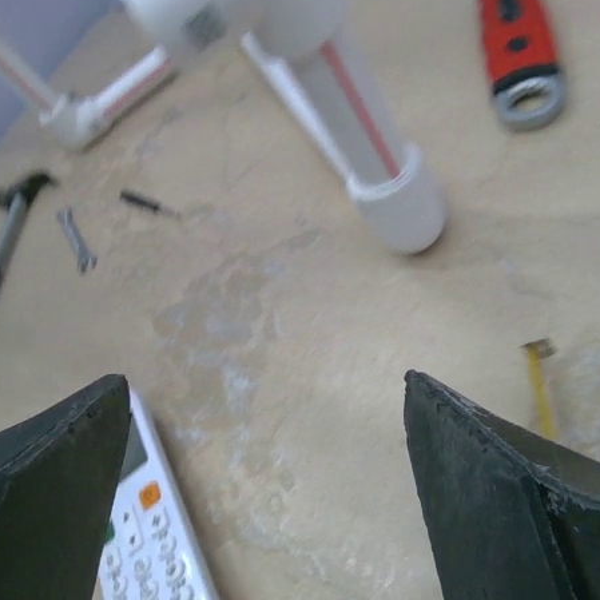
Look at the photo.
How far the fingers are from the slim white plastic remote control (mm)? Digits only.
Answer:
127
